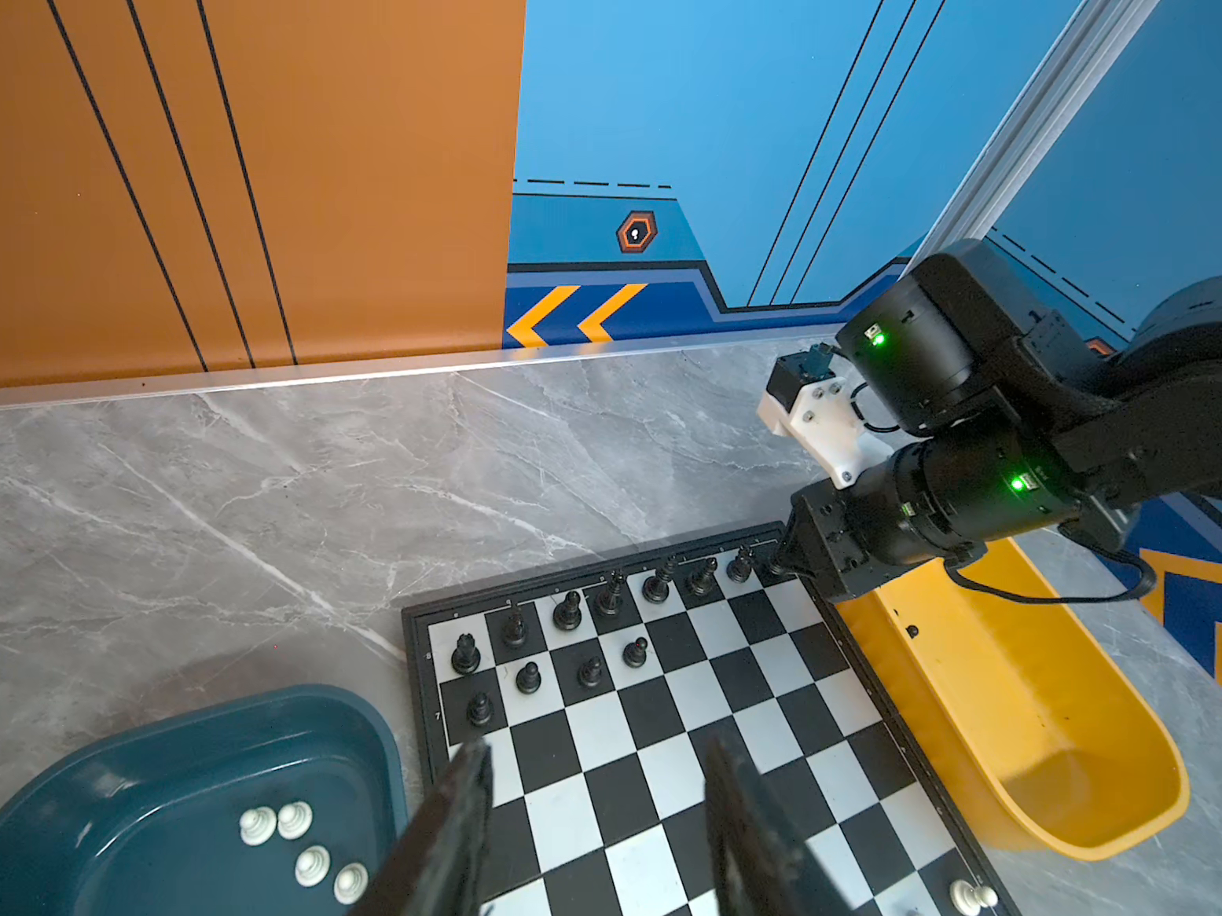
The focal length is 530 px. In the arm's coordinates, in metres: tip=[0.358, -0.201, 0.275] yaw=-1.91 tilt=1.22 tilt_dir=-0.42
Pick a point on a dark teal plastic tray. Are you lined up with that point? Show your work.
Dark teal plastic tray: at (112, 852)
Spot straight below the gripper: (488, 911)
Gap right in the picture ≈ -0.186 m
Gap up in the picture ≈ 0.019 m
Picture right, in the arm's axes = (cos(yaw), sin(yaw)) = (cos(-1.91), sin(-1.91)) = (-0.333, -0.943)
Picture up, in the arm's axes = (-sin(yaw), cos(yaw)) = (0.943, -0.333)
Move = gap right × picture right + gap up × picture up = -0.186 × (-0.333, -0.943) + 0.019 × (0.943, -0.333) = (0.080, 0.169) m
Target = tip + move = (0.358, -0.201) + (0.080, 0.169) = (0.438, -0.032) m
Length of the move = √(0.080² + 0.169²) = 0.187 m
Lined up (within 0.02 m)? 0.187 ≥ 0.02, so no
